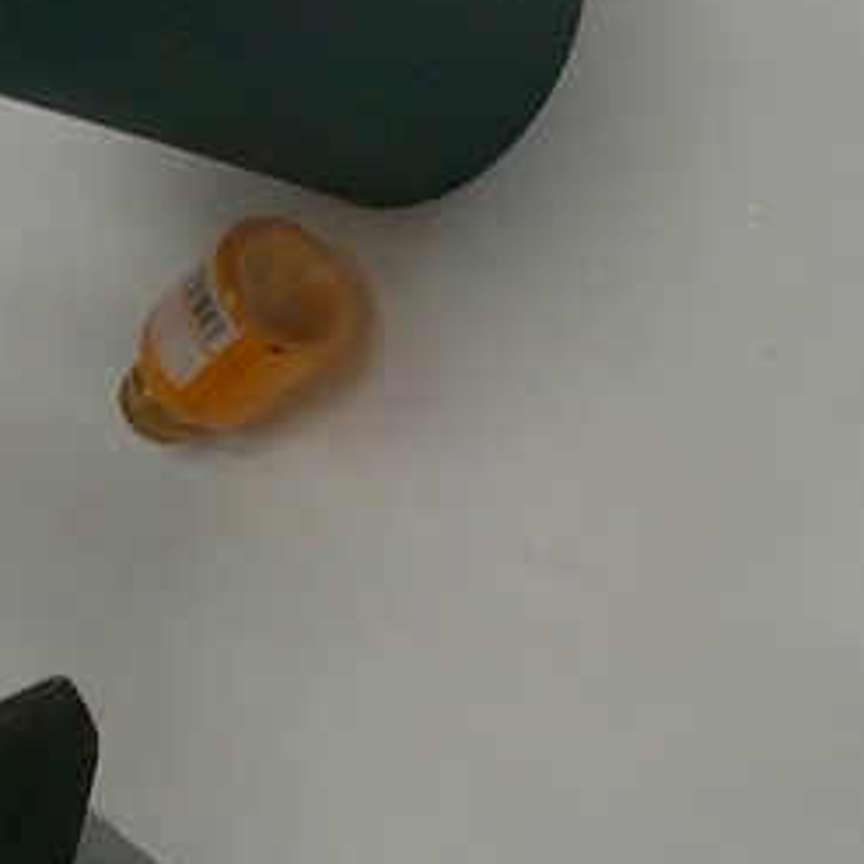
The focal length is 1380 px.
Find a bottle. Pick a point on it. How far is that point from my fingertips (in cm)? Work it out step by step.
Where the fingertips would meet: at (495, 709), depth ≈ 14.9 cm
Bottle: at (267, 316), depth ≈ 54.0 cm
Ahead = object depth - fingertip depth = 54.0 - 14.9 = 39.1 cm
Right of the fingertips ≈ -10.7 cm
Down from the fingertips ≈ -11.1 cm
Total distance = √(ahead² + right² + down²) = √(39.1² + (-10.7)² + (-11.1)²) = 42.0 cm
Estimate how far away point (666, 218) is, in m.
0.51
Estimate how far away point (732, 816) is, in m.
0.47
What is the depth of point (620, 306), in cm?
51.8
